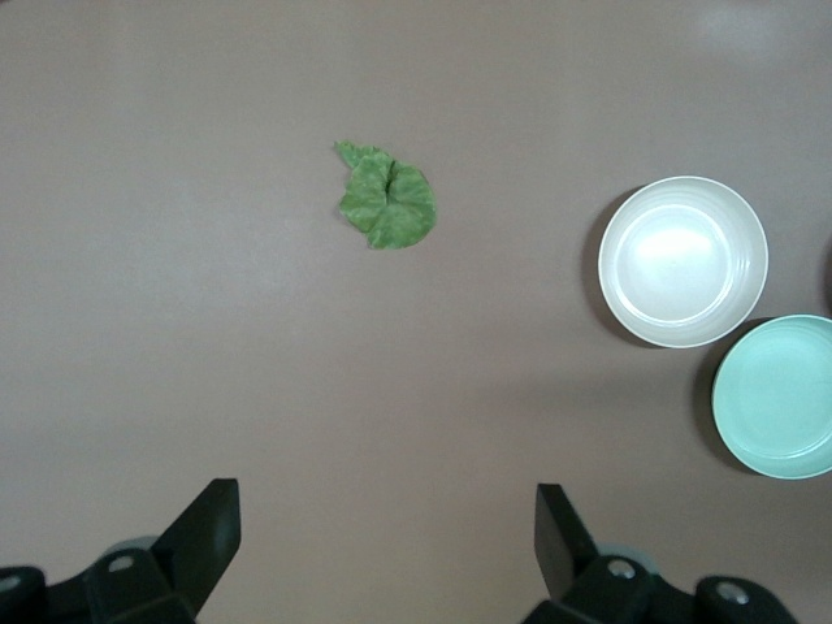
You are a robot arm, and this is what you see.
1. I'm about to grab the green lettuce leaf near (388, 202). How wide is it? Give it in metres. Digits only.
0.103
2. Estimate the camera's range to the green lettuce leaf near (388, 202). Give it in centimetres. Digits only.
58.4
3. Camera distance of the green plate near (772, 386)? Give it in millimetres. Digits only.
610
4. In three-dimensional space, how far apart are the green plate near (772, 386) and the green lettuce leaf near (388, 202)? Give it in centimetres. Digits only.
51.7
